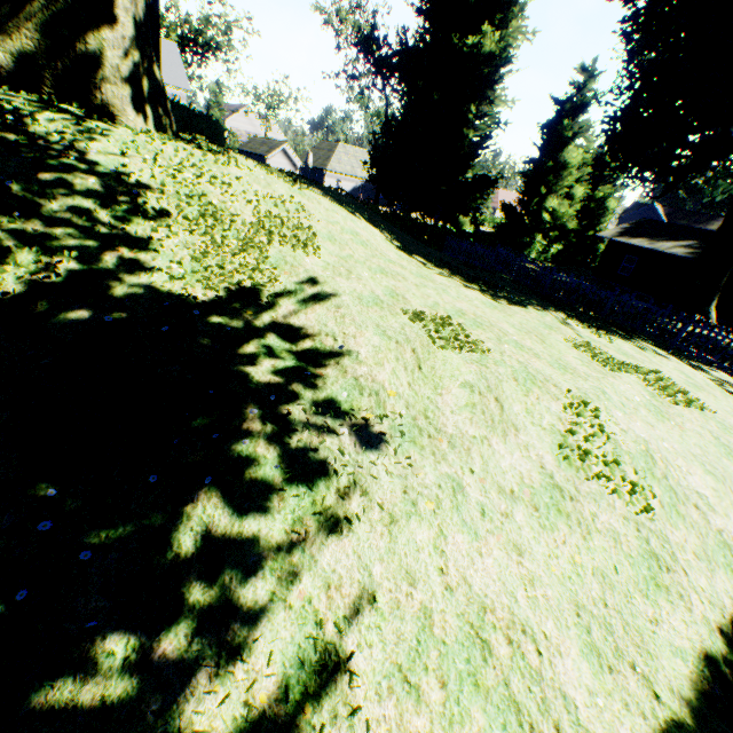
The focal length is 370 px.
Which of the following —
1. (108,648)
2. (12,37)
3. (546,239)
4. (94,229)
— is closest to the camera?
(108,648)

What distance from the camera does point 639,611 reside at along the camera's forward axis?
4297 mm

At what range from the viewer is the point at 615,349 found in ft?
32.0

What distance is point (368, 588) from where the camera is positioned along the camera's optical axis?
132 inches

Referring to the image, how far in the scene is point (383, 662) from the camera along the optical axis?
308 centimetres

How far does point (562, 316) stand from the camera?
11.1m

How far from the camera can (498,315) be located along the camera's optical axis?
8.66m

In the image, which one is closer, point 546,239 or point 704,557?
point 704,557

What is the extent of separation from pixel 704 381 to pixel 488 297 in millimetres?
6895

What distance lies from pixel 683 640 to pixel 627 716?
129cm

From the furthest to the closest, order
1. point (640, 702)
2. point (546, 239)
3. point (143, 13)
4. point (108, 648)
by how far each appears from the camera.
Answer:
point (546, 239), point (143, 13), point (640, 702), point (108, 648)

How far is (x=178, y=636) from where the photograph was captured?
275cm

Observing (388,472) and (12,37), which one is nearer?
(388,472)

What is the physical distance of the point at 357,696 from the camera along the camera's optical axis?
9.54 feet

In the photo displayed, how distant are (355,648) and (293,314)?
14.5 ft

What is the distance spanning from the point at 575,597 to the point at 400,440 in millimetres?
2526

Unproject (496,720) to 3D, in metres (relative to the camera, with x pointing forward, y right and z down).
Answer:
(3.10, 1.10, 3.00)

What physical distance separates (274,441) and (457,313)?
5104 millimetres

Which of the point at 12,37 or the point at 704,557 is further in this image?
the point at 12,37

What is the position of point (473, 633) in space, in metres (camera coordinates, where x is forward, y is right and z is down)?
(3.43, 1.00, 2.50)

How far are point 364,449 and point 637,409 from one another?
543cm

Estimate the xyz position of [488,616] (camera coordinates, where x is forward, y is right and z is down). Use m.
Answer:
(3.57, 1.19, 2.44)

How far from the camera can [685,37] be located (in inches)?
753
